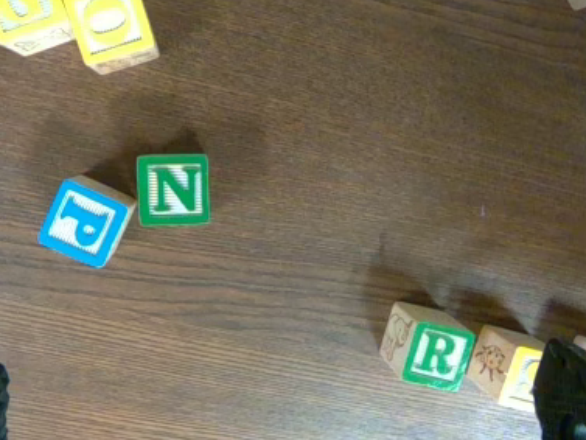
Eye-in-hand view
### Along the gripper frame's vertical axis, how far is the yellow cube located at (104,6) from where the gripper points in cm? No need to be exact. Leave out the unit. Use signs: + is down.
-5

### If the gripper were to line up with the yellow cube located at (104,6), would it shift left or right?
left

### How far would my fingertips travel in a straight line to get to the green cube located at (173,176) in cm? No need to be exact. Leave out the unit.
13

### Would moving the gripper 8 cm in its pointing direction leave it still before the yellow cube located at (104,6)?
Yes

